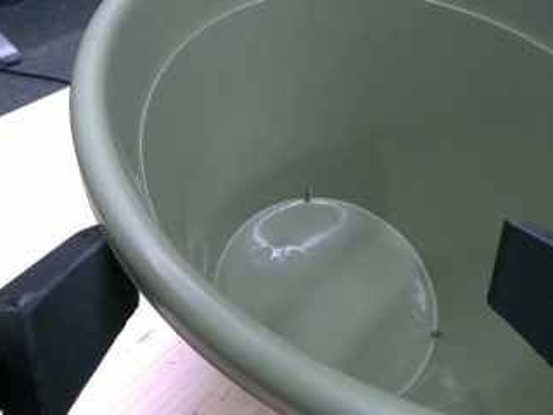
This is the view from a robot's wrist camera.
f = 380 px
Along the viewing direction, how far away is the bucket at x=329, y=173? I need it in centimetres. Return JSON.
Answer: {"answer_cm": 20.3}
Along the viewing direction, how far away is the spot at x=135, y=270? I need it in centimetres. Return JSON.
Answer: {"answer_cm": 6.9}
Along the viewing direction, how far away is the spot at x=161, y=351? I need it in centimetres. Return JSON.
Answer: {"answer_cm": 24.6}
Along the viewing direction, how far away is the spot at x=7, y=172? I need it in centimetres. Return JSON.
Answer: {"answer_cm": 31.6}
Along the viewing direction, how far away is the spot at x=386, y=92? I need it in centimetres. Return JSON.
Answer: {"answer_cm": 18.7}
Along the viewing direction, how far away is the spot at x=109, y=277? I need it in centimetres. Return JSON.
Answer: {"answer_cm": 7.6}
